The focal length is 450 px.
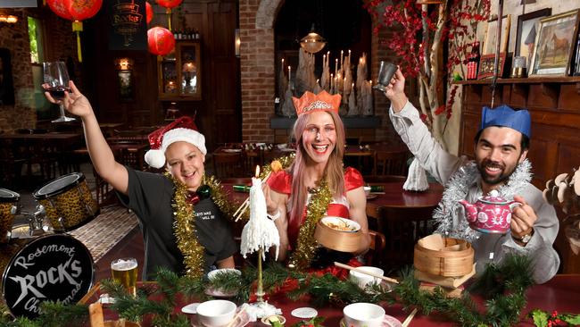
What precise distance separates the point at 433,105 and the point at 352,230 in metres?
3.99

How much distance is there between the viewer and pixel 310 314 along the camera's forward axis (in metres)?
1.41

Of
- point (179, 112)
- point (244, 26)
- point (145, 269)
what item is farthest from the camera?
point (179, 112)

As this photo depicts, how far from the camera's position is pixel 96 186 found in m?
6.03

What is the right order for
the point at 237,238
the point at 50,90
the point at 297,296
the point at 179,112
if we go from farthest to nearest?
the point at 179,112
the point at 237,238
the point at 50,90
the point at 297,296

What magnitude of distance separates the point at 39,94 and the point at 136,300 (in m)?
10.8

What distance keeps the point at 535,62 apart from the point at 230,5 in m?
9.08

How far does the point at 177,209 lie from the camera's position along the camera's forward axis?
204cm

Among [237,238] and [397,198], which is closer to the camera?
[237,238]

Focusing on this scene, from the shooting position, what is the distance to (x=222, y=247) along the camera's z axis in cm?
213

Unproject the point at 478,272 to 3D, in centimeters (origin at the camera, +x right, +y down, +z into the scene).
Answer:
(67, 39, 159)

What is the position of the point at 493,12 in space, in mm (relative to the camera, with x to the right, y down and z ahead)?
(2200, -1632, 4809)

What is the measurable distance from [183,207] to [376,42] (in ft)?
21.3

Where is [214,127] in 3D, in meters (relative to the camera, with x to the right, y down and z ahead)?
(-2.01, -0.97, 11.91)

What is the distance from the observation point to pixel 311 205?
2113mm

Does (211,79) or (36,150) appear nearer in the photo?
(36,150)

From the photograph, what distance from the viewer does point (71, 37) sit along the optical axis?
11.9 metres

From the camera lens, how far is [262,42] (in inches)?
282

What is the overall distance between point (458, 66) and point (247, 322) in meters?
5.28

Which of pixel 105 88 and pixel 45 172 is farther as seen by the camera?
pixel 105 88

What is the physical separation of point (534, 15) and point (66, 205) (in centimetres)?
403

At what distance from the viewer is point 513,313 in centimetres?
130

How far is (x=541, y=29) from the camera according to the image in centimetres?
371
